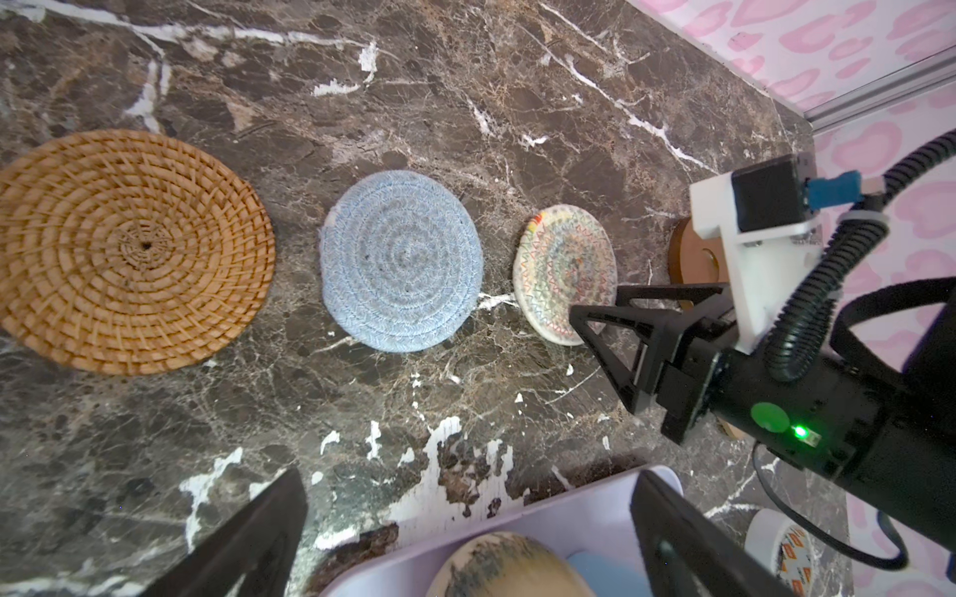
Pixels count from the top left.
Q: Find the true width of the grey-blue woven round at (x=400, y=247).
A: I'd estimate 10 centimetres.
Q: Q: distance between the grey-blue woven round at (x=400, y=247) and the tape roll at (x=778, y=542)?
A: Around 47 centimetres.
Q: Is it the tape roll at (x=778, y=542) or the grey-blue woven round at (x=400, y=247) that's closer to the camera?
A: It's the grey-blue woven round.
